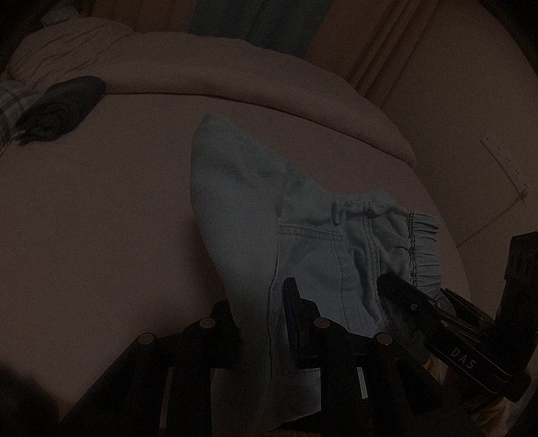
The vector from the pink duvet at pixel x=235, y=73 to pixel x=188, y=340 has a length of 23.8 inches.
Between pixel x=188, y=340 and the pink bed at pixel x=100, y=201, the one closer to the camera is pixel x=188, y=340.
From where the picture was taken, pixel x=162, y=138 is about 11.4 inches away.
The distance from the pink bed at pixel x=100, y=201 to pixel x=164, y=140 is 6.0 inches.
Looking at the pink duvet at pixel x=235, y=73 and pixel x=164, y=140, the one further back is the pink duvet at pixel x=235, y=73.
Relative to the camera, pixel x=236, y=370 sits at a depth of 3.1 inches.
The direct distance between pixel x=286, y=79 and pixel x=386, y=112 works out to 39.1 inches.
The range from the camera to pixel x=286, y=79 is 20.1 inches.
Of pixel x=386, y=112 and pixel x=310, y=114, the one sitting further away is pixel x=386, y=112.
